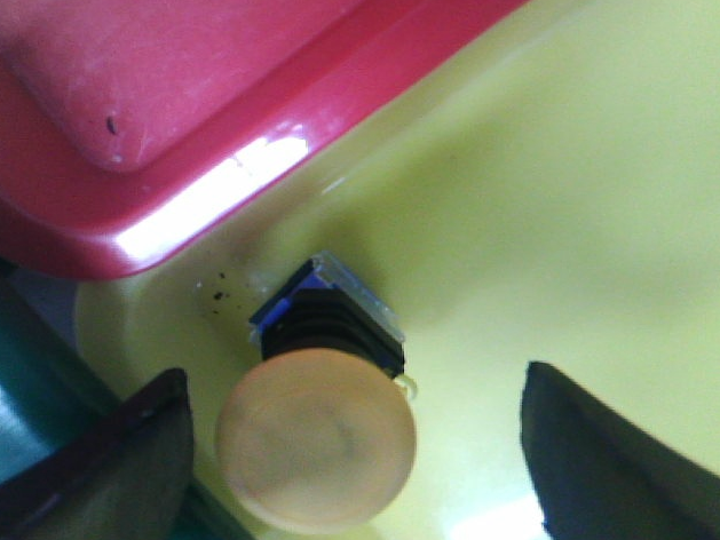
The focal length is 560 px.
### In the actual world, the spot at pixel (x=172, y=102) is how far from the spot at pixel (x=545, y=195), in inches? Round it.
4

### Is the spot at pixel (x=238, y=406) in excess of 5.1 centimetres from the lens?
yes

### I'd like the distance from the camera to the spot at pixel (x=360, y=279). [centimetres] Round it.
18

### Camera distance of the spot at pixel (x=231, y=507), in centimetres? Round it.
14

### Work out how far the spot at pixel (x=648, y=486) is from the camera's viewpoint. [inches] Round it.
3

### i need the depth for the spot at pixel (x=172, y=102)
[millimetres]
158

